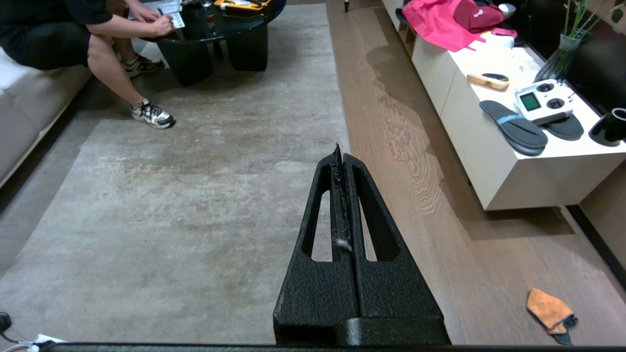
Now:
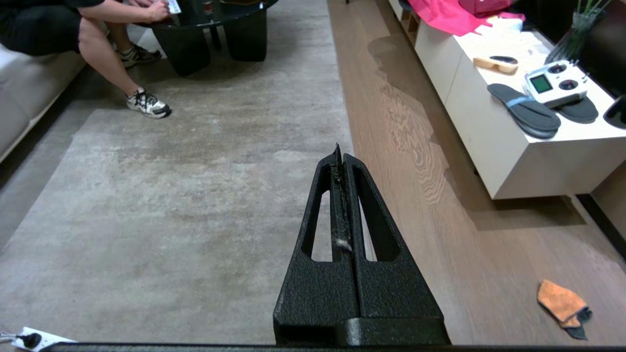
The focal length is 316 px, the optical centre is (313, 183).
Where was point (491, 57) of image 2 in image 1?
[483, 75]
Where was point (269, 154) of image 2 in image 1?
[271, 165]
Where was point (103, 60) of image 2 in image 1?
[110, 74]
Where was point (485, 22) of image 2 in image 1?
[479, 38]
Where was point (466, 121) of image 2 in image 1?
[461, 134]
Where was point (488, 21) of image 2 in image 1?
[482, 37]
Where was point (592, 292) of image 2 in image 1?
[578, 299]
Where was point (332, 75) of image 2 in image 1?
[331, 85]
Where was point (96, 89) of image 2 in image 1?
[101, 99]
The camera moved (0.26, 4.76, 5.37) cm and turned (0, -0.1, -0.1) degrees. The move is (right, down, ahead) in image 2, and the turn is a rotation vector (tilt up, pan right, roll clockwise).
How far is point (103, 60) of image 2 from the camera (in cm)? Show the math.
In image 1: (110, 74)
Lens distortion: small
Corrected for the turn = (110, 74) rotated by (0, 0.1, 0.1) degrees = (111, 74)
Disparity in y = 74 − 60 = 14 px
Pixels from centre = 74 − 183 = -109 px
Depth = (focal length × move down − pixels from centre × move ahead) ÷ disparity = (316 × 4.76 − (-109) × 5.37) ÷ 14 = (1504.16 − (-585.33)) ÷ 14 = 2089.49 ÷ 14 = 149.2 cm
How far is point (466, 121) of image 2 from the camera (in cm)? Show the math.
In image 1: (461, 134)
Lens distortion: small
Corrected for the turn = (461, 134) rotated by (0, 0.1, 0.1) degrees = (462, 134)
Disparity in y = 134 − 121 = 13 px
Pixels from centre = 134 − 183 = -49 px
Depth = (focal length × move down − pixels from centre × move ahead) ÷ disparity = (316 × 4.76 − (-49) × 5.37) ÷ 13 = (1504.16 − (-263.13)) ÷ 13 = 1767.29 ÷ 13 = 135.9 cm
